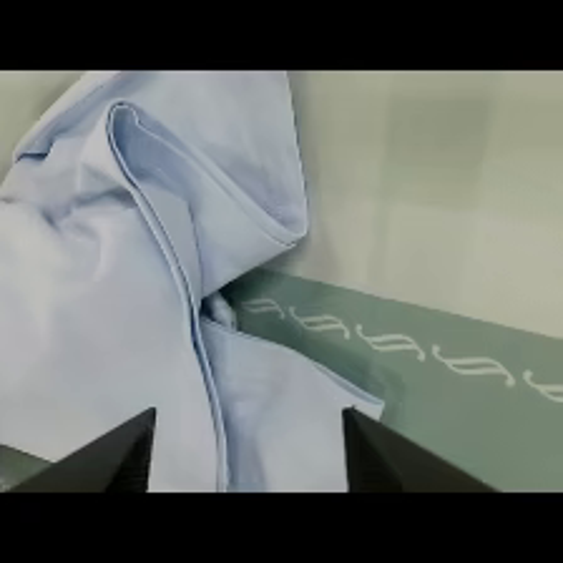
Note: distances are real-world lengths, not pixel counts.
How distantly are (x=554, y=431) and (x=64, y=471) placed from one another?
0.164 metres

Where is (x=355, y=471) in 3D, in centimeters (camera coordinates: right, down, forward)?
(3.5, 5.0, 18.2)

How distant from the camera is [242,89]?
0.248 meters

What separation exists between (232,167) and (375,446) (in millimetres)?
143

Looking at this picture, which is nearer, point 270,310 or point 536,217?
point 536,217

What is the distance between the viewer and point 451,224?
0.210 meters

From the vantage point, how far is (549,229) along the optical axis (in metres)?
0.191

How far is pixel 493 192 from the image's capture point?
0.199m

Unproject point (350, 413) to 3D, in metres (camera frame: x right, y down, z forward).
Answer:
(0.035, 0.033, 0.191)

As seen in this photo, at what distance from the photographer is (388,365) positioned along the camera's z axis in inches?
9.34

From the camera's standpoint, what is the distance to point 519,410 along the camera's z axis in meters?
0.209

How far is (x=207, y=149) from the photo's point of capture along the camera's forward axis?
0.834ft

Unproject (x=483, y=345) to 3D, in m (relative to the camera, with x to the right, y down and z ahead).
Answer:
(0.088, 0.012, 0.211)

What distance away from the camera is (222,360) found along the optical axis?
27.0cm

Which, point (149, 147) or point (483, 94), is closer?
point (483, 94)

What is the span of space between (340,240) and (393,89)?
60 millimetres

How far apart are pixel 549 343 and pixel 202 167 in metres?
0.152

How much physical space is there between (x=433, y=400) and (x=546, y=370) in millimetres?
44

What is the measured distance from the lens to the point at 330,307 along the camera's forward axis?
24.8 cm

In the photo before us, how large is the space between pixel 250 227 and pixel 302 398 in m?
0.080
